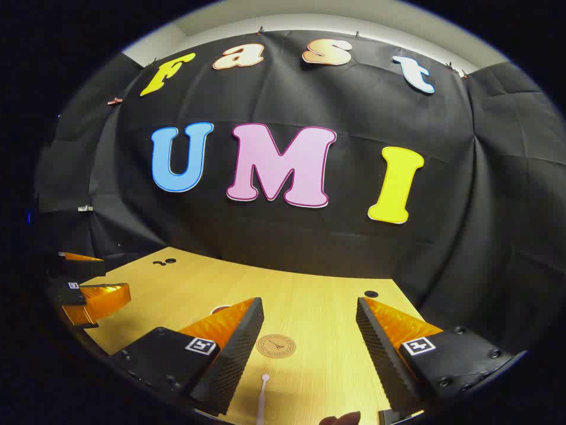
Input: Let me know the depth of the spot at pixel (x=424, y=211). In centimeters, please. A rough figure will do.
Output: ~58 cm
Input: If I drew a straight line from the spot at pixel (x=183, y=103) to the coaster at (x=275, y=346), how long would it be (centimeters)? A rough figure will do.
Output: ~98 cm
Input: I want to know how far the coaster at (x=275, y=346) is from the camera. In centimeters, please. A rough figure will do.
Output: ~30 cm
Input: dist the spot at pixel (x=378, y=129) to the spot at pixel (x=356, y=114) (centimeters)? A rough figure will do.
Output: ~10 cm
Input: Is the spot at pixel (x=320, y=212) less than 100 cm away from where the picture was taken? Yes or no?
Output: Yes
